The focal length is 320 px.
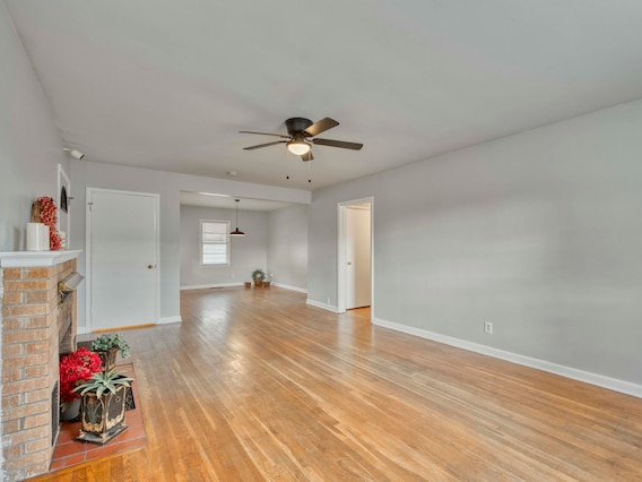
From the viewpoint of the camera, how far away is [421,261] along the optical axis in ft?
15.6

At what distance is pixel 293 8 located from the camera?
5.78 feet

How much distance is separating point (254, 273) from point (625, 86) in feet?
30.5

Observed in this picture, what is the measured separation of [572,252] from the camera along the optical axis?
10.5ft

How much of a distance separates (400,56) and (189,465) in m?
2.95

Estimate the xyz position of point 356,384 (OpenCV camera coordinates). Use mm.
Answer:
(342, 1369, 3086)

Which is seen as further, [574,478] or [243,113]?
[243,113]

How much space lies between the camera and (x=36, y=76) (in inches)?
97.7

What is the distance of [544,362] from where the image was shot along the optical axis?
3376mm

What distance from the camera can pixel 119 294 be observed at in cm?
508

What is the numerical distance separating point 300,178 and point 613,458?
16.8 ft

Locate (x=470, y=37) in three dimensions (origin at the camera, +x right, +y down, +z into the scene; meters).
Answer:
(0.93, -1.26, 2.00)

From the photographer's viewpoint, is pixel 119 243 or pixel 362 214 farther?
pixel 362 214

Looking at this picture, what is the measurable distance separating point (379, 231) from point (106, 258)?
4.35 meters

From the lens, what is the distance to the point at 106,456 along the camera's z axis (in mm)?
2030

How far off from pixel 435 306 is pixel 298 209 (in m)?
5.55

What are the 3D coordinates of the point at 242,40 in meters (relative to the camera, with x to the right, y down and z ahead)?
(-0.49, -1.27, 2.03)

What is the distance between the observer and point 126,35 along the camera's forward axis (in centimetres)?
200

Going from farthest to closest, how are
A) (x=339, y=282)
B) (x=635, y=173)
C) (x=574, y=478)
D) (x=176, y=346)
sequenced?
1. (x=339, y=282)
2. (x=176, y=346)
3. (x=635, y=173)
4. (x=574, y=478)

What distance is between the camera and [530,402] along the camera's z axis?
2718 mm

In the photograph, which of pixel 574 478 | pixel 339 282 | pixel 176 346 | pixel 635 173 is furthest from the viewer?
pixel 339 282

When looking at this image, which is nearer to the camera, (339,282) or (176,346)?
(176,346)

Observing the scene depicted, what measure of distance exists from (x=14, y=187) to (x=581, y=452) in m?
3.98
